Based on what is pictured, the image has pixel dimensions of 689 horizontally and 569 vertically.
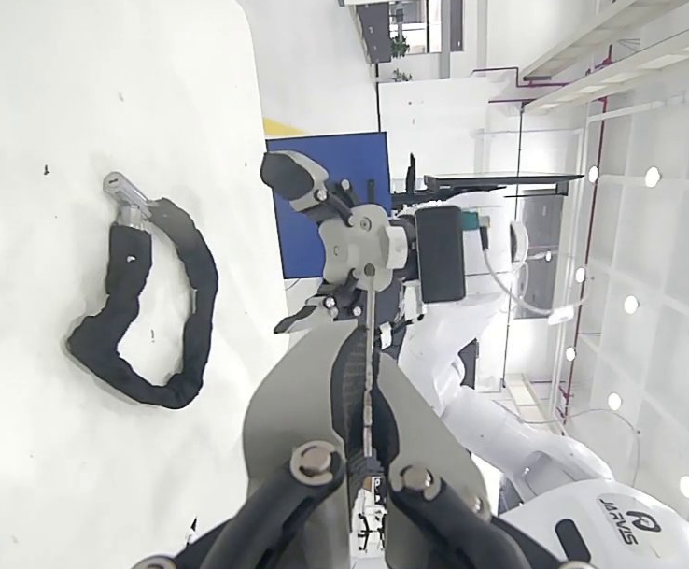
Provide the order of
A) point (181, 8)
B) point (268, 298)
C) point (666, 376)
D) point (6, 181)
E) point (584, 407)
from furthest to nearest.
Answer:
point (584, 407) > point (666, 376) > point (268, 298) > point (181, 8) > point (6, 181)

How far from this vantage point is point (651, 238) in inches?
208.73

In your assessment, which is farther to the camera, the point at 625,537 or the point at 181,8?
the point at 181,8

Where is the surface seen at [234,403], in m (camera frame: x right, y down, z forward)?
(-0.153, 0.164, 0.612)

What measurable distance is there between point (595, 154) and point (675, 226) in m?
2.04

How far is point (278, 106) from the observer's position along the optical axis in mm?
3338

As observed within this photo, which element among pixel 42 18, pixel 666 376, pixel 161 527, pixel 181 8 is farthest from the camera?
pixel 666 376

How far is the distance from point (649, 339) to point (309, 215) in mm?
6110

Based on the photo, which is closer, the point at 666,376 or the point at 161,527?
the point at 161,527

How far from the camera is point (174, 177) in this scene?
1.647ft

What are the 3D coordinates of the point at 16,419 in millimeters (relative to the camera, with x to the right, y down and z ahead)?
(-196, 79, 259)

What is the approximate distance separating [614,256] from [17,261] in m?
6.87

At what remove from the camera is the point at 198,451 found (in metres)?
0.49

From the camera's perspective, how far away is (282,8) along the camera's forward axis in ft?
11.76

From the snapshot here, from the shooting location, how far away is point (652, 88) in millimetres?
5528

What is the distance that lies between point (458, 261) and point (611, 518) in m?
0.36

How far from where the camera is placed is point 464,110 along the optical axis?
23.002ft

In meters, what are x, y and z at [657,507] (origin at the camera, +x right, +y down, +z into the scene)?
(0.359, 0.250, 0.449)

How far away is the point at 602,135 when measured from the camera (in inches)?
254.54

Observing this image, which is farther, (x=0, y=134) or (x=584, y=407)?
(x=584, y=407)

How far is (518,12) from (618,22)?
60.82 inches

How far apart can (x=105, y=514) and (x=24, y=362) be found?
13.6cm

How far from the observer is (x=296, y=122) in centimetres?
375.7
